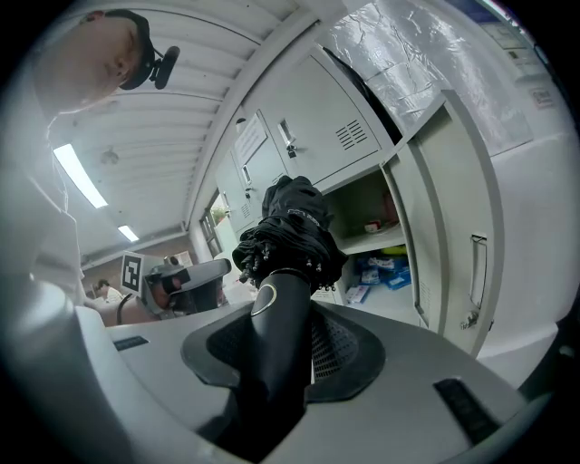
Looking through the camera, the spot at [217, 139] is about 145 cm away.
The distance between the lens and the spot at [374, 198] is 62 cm.
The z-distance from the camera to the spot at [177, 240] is 359 cm.
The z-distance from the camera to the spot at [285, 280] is 9 cm.
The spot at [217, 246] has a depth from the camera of 331 cm.
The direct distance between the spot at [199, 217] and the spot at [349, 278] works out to 414 cm.
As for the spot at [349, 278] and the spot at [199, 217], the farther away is the spot at [199, 217].
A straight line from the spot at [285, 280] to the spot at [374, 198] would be 71 cm long.
